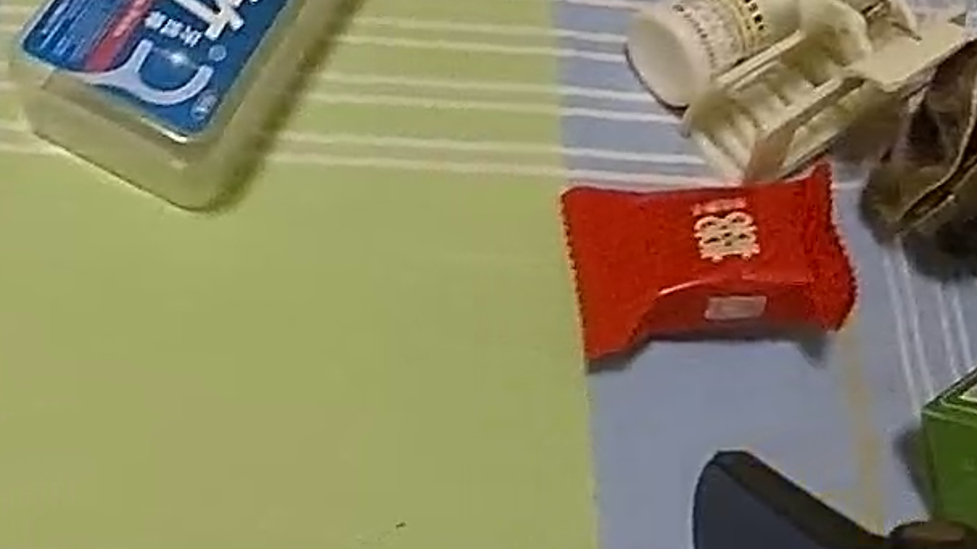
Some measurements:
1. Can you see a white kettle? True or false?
False.
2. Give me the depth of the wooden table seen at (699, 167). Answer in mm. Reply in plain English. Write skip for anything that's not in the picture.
skip
